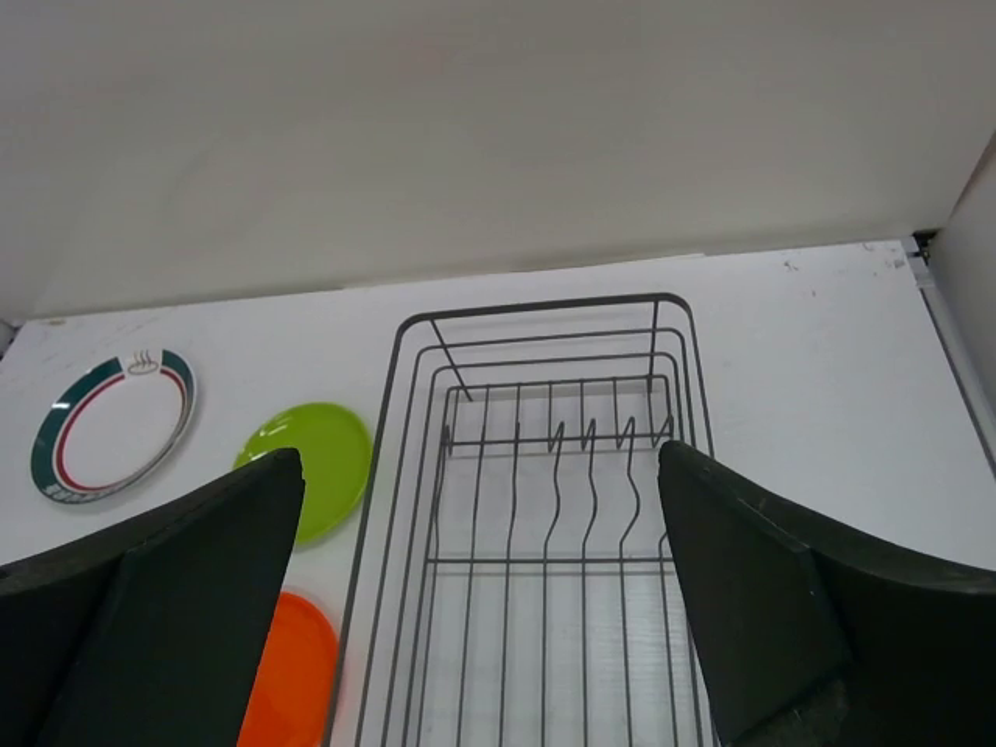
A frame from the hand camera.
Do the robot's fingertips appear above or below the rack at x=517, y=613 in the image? Above.
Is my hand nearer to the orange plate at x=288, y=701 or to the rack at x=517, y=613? The rack.
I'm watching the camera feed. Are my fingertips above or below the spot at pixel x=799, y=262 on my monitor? Below.
